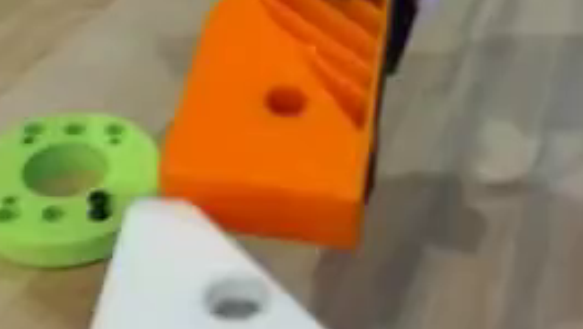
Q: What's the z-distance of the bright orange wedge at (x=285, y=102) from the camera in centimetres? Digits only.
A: 15.0
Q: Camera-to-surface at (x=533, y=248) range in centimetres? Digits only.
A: 37.9
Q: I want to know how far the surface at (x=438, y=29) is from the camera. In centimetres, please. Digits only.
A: 51.7
